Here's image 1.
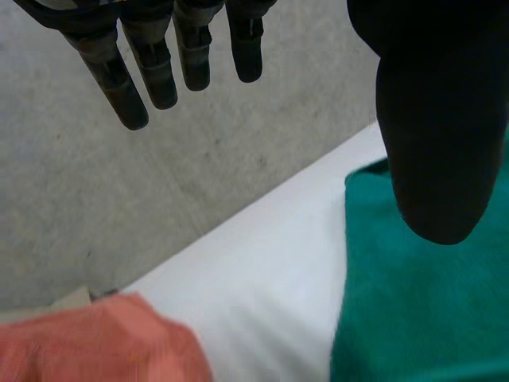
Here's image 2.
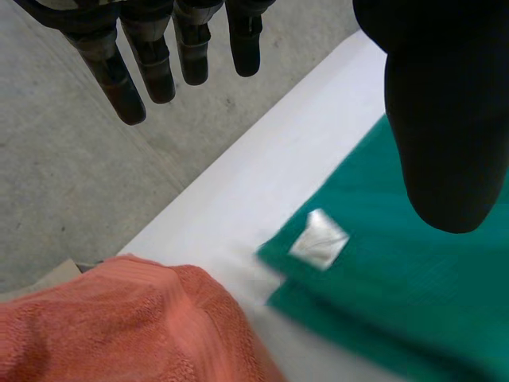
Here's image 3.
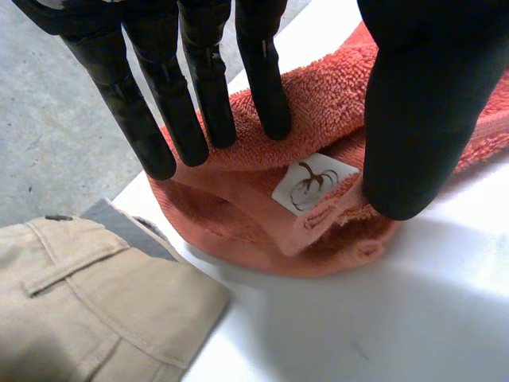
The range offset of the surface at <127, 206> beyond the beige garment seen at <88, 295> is 281 mm.
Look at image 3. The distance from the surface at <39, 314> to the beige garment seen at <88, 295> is 21 mm.
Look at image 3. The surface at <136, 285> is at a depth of 150 mm.
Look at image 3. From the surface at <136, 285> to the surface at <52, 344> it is 40 mm.
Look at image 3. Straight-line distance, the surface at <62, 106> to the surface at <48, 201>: 152 mm.
